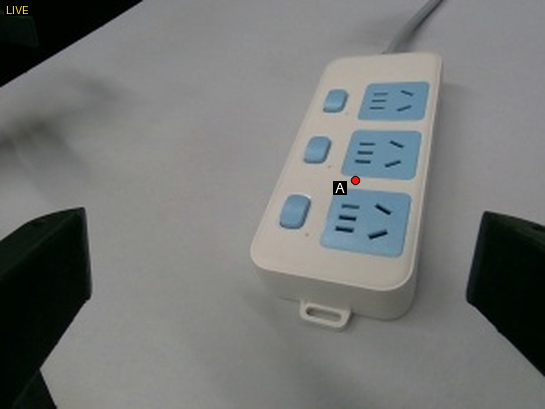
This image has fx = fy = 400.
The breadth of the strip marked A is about 3 inches.
